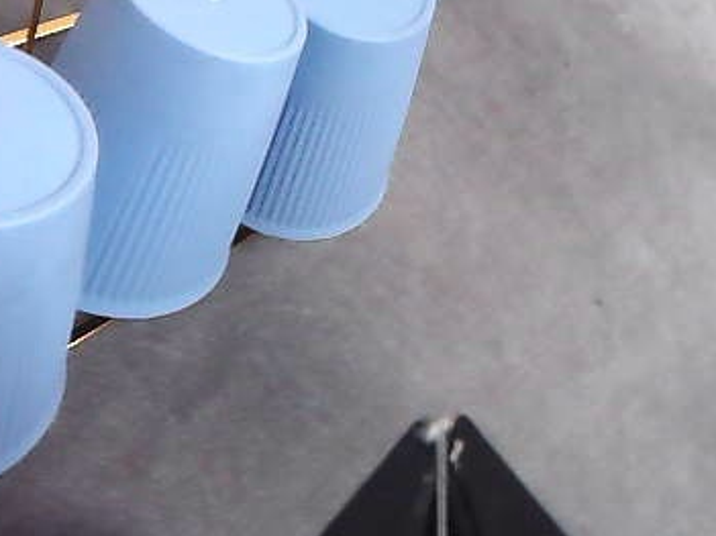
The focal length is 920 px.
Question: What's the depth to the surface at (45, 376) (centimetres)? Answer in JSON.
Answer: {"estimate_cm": 25.6}

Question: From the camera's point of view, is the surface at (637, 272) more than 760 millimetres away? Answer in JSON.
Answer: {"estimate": false}

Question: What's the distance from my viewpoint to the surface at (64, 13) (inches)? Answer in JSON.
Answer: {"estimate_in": 17.3}

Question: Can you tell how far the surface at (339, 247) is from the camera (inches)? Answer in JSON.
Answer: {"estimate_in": 17.4}

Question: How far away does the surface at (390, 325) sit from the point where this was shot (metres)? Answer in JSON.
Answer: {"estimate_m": 0.430}

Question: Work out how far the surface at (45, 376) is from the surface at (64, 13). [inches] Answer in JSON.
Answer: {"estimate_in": 9.5}

